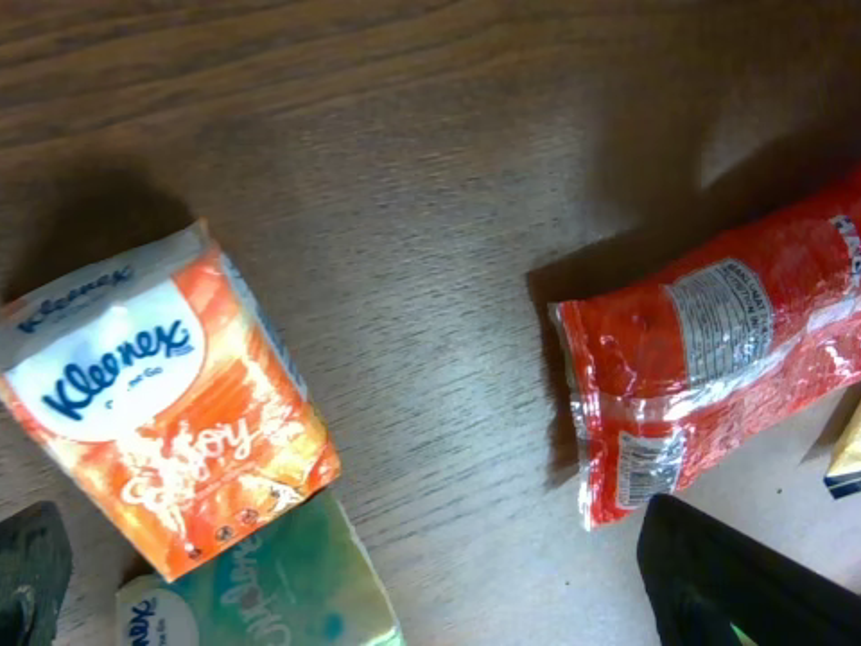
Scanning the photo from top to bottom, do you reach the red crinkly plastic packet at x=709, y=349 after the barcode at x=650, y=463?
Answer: no
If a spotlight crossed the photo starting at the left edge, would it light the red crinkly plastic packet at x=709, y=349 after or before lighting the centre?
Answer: after
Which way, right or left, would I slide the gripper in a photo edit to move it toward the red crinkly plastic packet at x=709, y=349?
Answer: right
